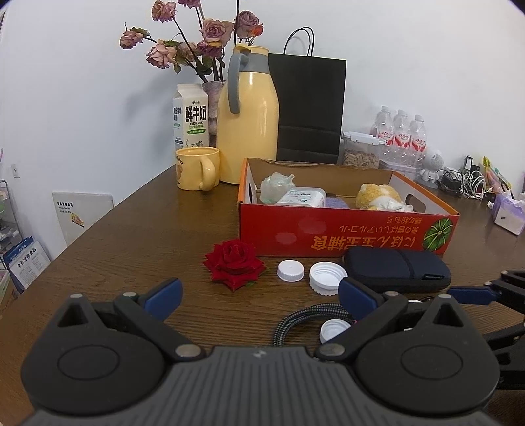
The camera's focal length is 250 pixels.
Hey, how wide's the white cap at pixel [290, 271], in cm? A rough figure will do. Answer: approximately 3 centimeters
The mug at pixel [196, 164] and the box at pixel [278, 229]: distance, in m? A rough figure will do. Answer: approximately 0.27 meters
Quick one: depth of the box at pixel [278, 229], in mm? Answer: approximately 278 millimeters
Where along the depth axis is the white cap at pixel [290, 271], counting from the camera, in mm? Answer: approximately 261 millimeters
